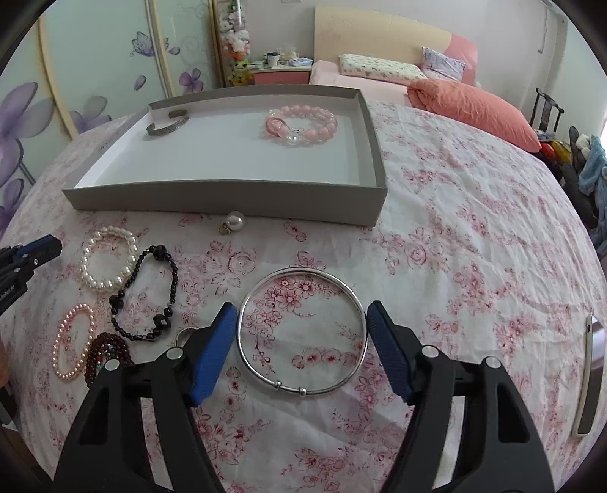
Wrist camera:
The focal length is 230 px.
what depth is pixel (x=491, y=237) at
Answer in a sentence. Pixel (x=491, y=237) sits 0.151 m from the camera.
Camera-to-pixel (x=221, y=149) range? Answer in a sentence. From the viewpoint of this photo, pixel (x=221, y=149) is 0.215 m away.
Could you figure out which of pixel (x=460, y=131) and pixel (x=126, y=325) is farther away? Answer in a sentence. Between pixel (x=126, y=325) and pixel (x=460, y=131), the one that lies farther from the camera is pixel (x=460, y=131).
